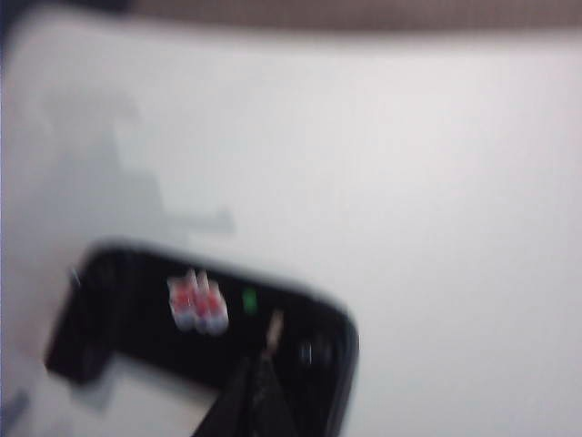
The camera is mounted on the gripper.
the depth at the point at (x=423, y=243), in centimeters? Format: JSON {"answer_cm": 28.0}
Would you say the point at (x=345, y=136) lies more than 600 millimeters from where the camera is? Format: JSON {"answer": false}
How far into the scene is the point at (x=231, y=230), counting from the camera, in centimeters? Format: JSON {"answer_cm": 32.8}
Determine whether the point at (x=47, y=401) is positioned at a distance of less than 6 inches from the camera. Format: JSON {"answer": false}
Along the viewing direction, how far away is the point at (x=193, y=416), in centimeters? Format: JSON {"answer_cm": 29.9}
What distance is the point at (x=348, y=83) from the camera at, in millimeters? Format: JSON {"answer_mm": 331}
